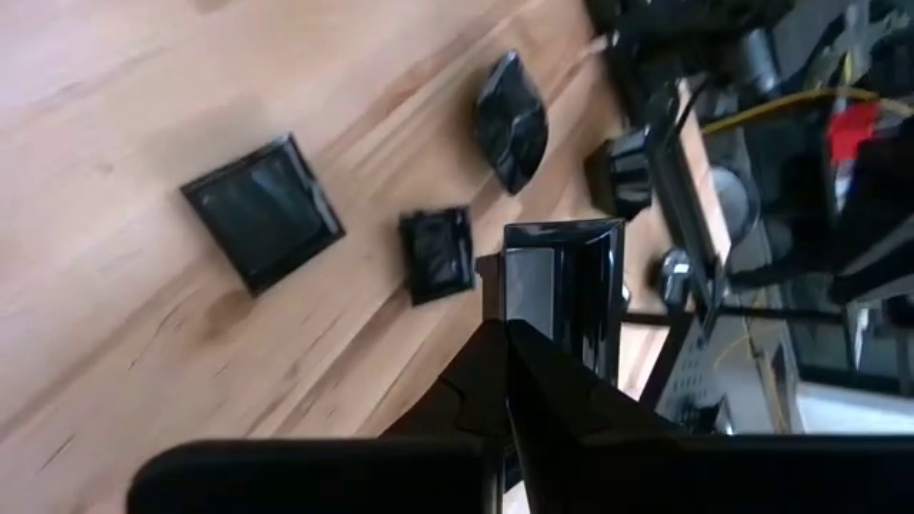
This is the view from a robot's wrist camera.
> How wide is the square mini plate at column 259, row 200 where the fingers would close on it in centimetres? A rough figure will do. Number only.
6
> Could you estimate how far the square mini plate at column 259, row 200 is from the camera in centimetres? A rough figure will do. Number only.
23
